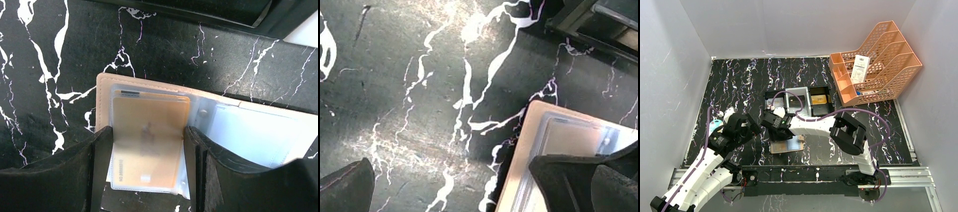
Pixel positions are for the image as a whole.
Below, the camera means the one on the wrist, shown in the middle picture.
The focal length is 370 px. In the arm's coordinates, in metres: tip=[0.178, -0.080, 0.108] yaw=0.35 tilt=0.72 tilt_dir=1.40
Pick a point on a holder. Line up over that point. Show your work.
Holder: pixel (512, 190)
Going straight down, the gripper lands at: (422, 118)
Gap right in the image ≈ 0.060 m
Gap up in the image ≈ -0.057 m
Image right, in the arm's axes = (cos(yaw), sin(yaw)) = (cos(0.35), sin(0.35)) = (0.939, 0.343)
Image up, in the arm's axes = (-sin(yaw), cos(yaw)) = (-0.343, 0.939)
Move = gap right * image right + gap up * image up = 0.060 * (0.939, 0.343) + (-0.057) * (-0.343, 0.939) = (0.076, -0.033) m
Goal = tip + move = (0.178, -0.080) + (0.076, -0.033) = (0.254, -0.113) m
Distance to move = sqrt(0.076^2 + (-0.033)^2) = 0.083 m
Lined up before moving (within 0.02 m)? 0.083 >= 0.02, so no
